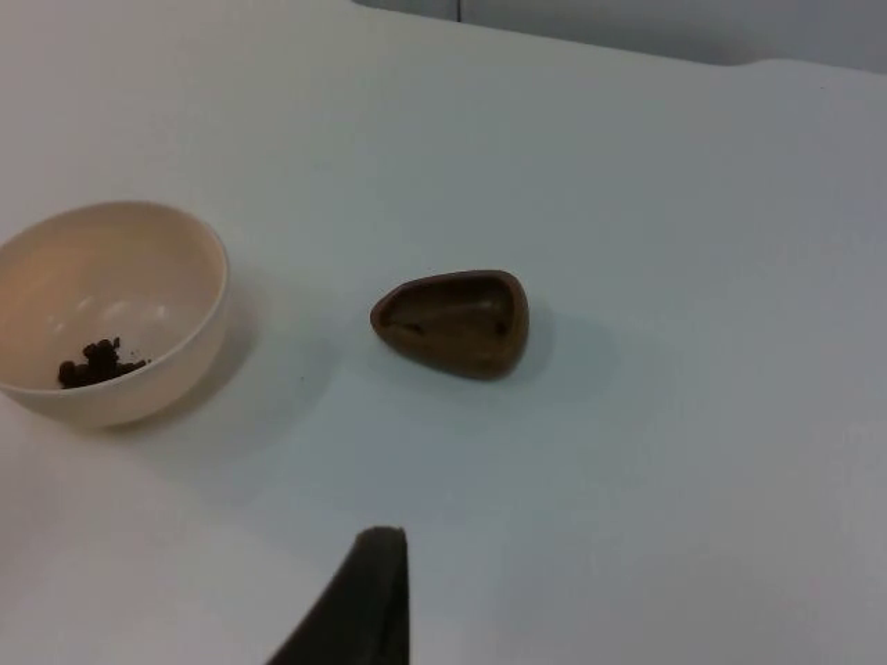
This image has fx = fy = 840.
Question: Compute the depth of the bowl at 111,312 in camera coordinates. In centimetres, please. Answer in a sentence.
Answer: The z-distance from the camera to the bowl at 111,312 is 53.4 centimetres.

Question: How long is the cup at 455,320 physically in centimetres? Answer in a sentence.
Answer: A ruler laid along the cup at 455,320 would read about 9.4 centimetres.

